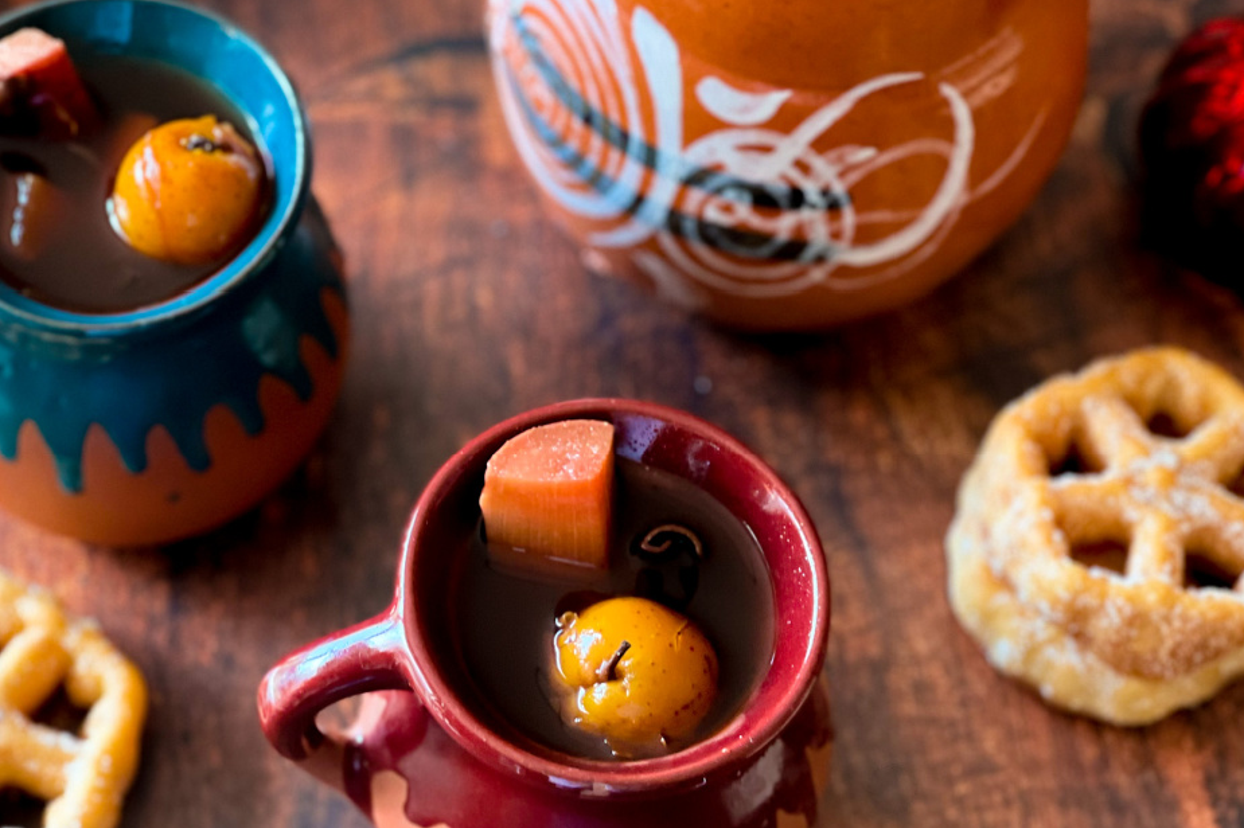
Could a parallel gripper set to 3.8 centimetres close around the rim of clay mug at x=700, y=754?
no
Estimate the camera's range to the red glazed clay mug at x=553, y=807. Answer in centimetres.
Around 45 centimetres.
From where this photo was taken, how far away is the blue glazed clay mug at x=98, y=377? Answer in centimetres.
Somewhere near 50 centimetres.
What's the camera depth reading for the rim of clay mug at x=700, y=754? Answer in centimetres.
42 centimetres, roughly.
